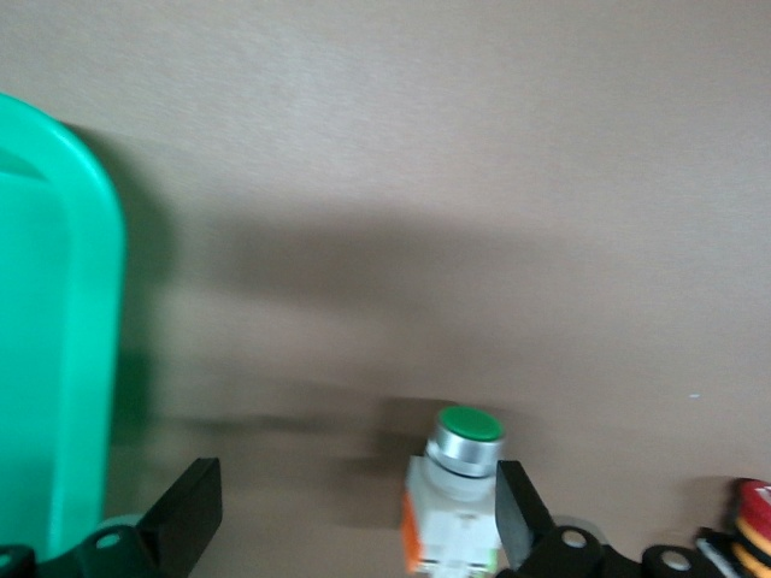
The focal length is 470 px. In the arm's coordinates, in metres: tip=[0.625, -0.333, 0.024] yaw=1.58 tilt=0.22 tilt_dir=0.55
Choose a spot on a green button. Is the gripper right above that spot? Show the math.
Green button: at (472, 424)
Going straight down, the gripper lands at: (355, 422)
Gap right in the picture ≈ 0.045 m
Gap up in the picture ≈ 0.005 m
Picture right, in the arm's axes = (cos(yaw), sin(yaw)) = (cos(1.58), sin(1.58)) = (-0.009, 1.000)
Picture up, in the arm's axes = (-sin(yaw), cos(yaw)) = (-1.000, -0.009)
Move = gap right × picture right + gap up × picture up = 0.045 × (-0.009, 1.000) + 0.005 × (-1.000, -0.009) = (-0.005, 0.045) m
New position = tip + move = (0.625, -0.333) + (-0.005, 0.045) = (0.620, -0.288) m
Distance to move = √((-0.005)² + 0.045²) = 0.045 m
Lined up (within 0.02 m)? 0.045 ≥ 0.02, so no
